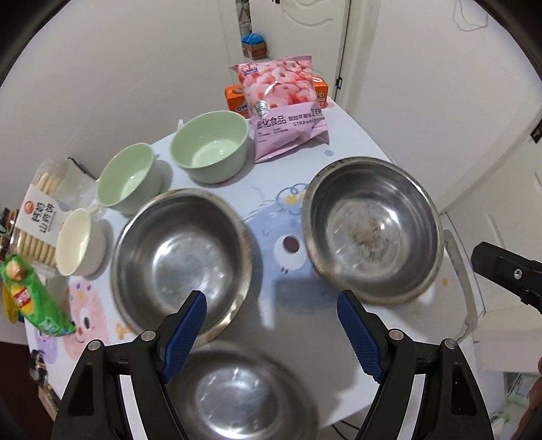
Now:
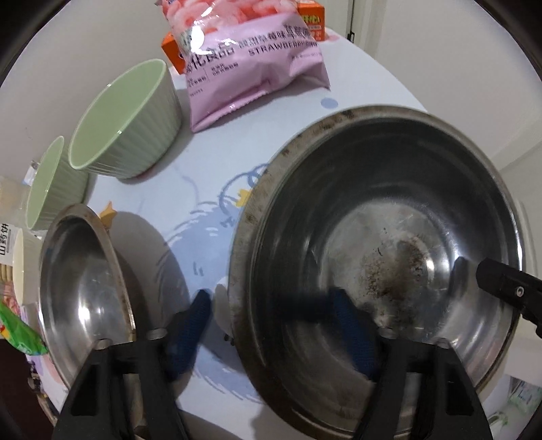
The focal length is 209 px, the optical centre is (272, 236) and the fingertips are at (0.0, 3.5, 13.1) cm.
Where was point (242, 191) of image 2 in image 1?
[288, 196]
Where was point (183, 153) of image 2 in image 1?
[249, 173]
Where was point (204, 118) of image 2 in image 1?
[263, 156]
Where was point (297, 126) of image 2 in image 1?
[313, 165]
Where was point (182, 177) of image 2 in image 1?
[251, 186]
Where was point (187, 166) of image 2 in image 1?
[253, 181]
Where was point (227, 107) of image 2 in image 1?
[277, 151]
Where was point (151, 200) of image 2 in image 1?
[231, 197]
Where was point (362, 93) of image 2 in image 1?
[347, 146]
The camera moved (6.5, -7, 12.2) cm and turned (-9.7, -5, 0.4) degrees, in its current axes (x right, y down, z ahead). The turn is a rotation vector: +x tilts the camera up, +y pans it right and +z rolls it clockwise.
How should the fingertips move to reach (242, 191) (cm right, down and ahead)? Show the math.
Match in image 1: (288, 196)
Lens distortion: small
Corrected for the turn = (288, 196) rotated by (9.7, 5, -0.4) degrees = (307, 157)
Parallax in x = 307 - 242 = 65 px
Pixels from centre = 307 - 272 = 35 px
Depth = (focal length * move right - pixels from centre * move ahead) / parallax = (209 * 6.5 - 35 * 12.2) / 65 = (1358.5 - 427) / 65 = 931.5 / 65 = 14.3 cm
Right of the camera = (x - centre x) * depth / focal length = (242 - 272) * 14.3 / 209 = -2.1 cm
Down from the camera = (y - centre y) * depth / focal length = (191 - 236) * 14.3 / 209 = -3.1 cm
Offset = (right, down, depth) - fingertips = (-2.1, -3.1, 14.3) - (0.0, 3.5, 13.1) = (-2.1, -6.6, 1.2) cm
Is that point where the fingertips would close? no
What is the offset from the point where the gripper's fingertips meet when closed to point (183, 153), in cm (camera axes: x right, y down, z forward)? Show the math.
Match in image 1: (249, 173)
Lens distortion: too large to triangulate
Depth: about 15.3 cm
Right of the camera: about -7.5 cm
Down from the camera: about -6.9 cm
Offset = (right, down, depth) - fingertips = (-7.5, -6.9, 15.3) - (0.0, 3.5, 13.1) = (-7.5, -10.4, 2.2) cm
Is that point where the fingertips would close? no
